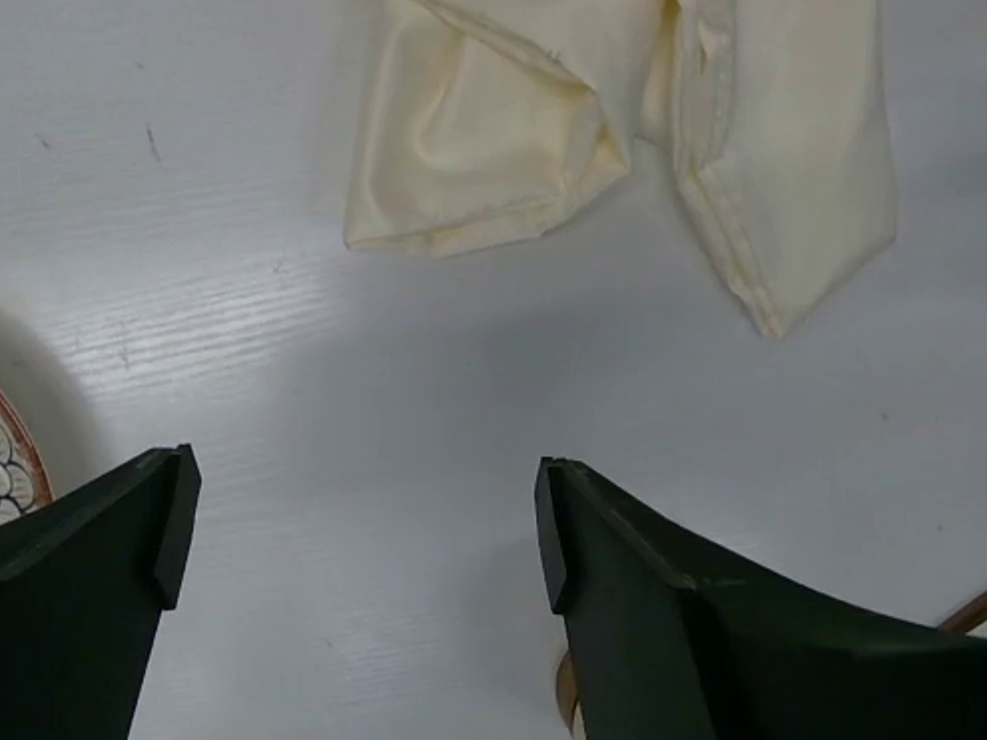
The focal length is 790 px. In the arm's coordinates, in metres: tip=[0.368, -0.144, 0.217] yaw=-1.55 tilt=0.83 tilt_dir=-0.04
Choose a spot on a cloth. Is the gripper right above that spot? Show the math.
Cloth: pixel (555, 32)
Going straight down, the gripper lands at: (350, 396)
Offset right in the image: about 0.079 m
Offset up in the image: about 0.146 m
Image right, in the arm's axes = (cos(yaw), sin(yaw)) = (cos(-1.55), sin(-1.55)) = (0.021, -1.000)
Image up, in the arm's axes = (-sin(yaw), cos(yaw)) = (1.000, 0.021)
Move = offset right * image right + offset up * image up = 0.079 * (0.021, -1.000) + 0.146 * (1.000, 0.021) = (0.148, -0.076) m
New position = tip + move = (0.368, -0.144) + (0.148, -0.076) = (0.516, -0.220) m
Length of the move = sqrt(0.148^2 + (-0.076)^2) = 0.166 m
Lined up (within 0.02 m)? 0.166 >= 0.02, so no
